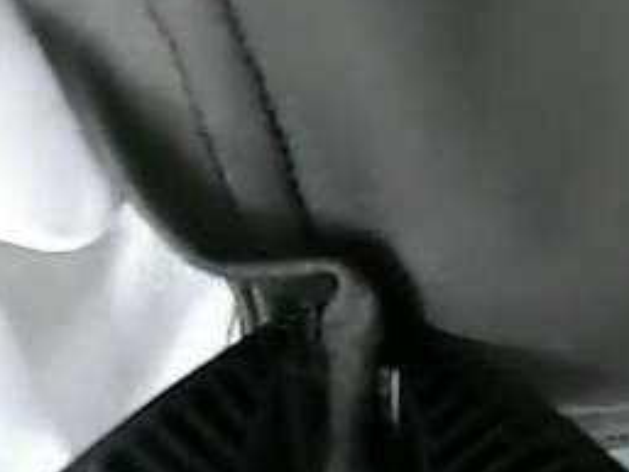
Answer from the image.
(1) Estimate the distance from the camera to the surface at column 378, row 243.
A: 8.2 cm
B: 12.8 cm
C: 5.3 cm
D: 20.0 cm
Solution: B: 12.8 cm
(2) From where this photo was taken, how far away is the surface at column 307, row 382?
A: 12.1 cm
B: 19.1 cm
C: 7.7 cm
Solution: A: 12.1 cm
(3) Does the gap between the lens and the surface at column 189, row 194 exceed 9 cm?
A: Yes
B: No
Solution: A: Yes
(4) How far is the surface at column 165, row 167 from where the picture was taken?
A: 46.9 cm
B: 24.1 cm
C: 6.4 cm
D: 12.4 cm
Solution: D: 12.4 cm
